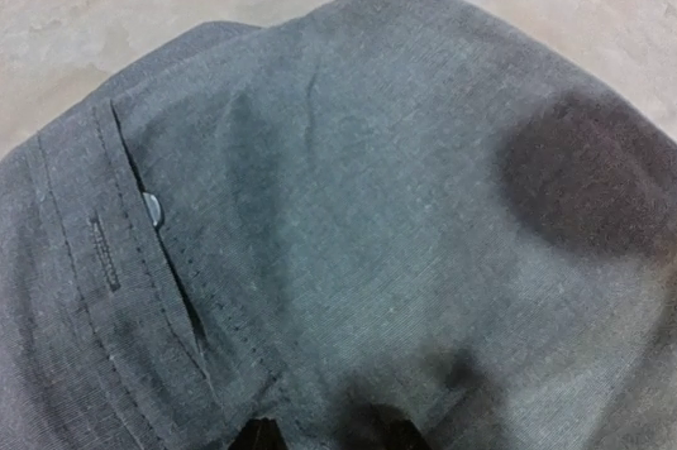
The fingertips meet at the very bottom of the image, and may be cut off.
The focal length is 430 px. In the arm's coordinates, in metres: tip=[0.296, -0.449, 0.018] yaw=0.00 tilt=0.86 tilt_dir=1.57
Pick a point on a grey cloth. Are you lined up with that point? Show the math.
Grey cloth: at (425, 225)
Spot straight below the gripper: (329, 441)
Offset right in the image ≈ 0.024 m
Offset up in the image ≈ 0.052 m
Image right, in the arm's axes = (cos(yaw), sin(yaw)) = (cos(0.00), sin(0.00)) = (1.000, 0.000)
Image up, in the arm's axes = (-sin(yaw), cos(yaw)) = (0.000, 1.000)
Move = offset right × image right + offset up × image up = 0.024 × (1.000, 0.000) + 0.052 × (0.000, 1.000) = (0.024, 0.052) m
Goal = tip + move = (0.296, -0.449) + (0.024, 0.052) = (0.320, -0.397) m
Distance to move = √(0.024² + 0.052²) = 0.057 m
Lined up (within 0.02 m)? 0.057 ≥ 0.02, so no
